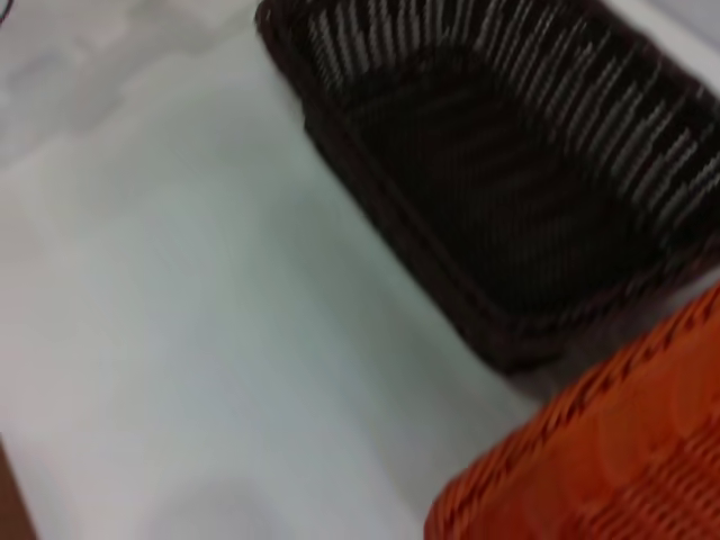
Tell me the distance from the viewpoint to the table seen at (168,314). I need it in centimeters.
About 42.8cm
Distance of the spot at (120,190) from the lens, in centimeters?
About 48.4cm
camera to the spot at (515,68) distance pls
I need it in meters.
About 0.498m
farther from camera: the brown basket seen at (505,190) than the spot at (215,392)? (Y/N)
Y
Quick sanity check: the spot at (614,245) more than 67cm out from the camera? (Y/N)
N
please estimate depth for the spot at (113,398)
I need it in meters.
About 0.400m
